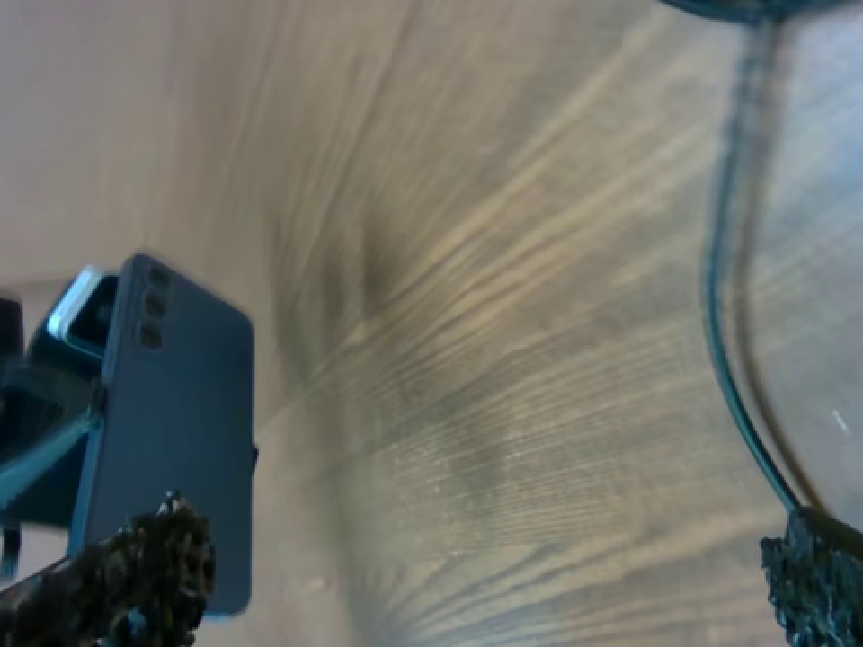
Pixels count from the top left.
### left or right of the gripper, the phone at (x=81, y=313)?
I'd say left.

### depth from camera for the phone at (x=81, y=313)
About 28.9 cm from the camera.

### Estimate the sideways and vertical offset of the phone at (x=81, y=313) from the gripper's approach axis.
Shift 21.1 cm to the left and 4.5 cm down.

